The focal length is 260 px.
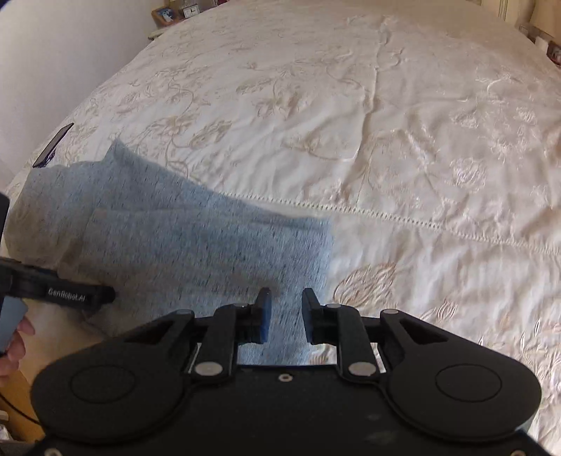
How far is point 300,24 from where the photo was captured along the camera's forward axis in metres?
0.60

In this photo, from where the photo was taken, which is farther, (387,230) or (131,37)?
(131,37)

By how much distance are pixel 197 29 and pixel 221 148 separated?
2.691 feet

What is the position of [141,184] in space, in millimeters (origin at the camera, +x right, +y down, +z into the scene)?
(-172, -53, 269)

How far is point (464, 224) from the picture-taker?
222mm

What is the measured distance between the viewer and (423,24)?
61.0 cm

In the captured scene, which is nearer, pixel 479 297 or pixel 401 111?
pixel 479 297

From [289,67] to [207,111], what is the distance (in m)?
0.17

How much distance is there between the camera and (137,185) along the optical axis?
0.27 meters

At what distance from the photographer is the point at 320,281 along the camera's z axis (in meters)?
0.20

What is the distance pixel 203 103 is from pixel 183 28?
0.79 metres

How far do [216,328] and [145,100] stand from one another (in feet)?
1.79

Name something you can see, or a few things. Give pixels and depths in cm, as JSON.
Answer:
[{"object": "cream embroidered bedspread", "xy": [385, 140], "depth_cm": 28.8}]

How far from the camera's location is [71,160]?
1.219ft

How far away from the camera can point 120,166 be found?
0.945ft

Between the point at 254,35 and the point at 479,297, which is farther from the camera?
the point at 254,35

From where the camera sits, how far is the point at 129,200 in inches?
10.50

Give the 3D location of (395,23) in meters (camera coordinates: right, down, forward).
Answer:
(0.349, -0.670, 0.599)
